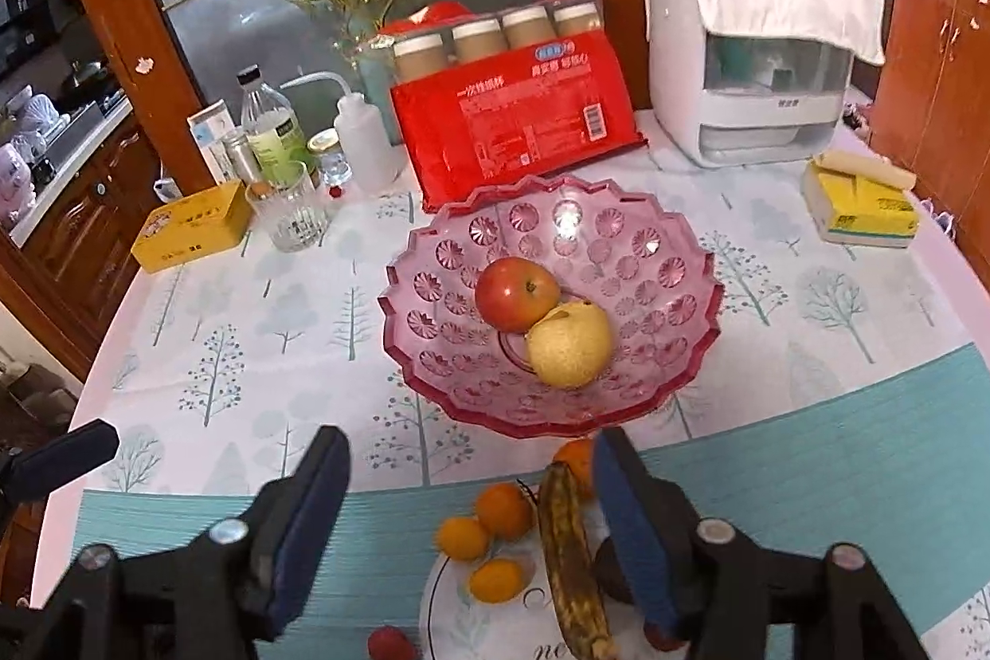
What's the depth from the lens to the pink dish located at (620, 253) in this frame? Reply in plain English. The depth of the pink dish located at (620, 253) is 44.2 cm.
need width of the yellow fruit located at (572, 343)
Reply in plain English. To grasp the yellow fruit located at (572, 343), the gripper must open about 6.6 cm.
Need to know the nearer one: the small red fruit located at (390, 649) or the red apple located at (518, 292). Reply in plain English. Checking the small red fruit located at (390, 649) against the red apple located at (518, 292), the one with less depth is the small red fruit.
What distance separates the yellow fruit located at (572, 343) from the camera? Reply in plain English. The distance from the camera to the yellow fruit located at (572, 343) is 34.8 cm.
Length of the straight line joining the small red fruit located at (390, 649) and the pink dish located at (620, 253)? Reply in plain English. Straight-line distance, the small red fruit located at (390, 649) to the pink dish located at (620, 253): 38.2 cm.
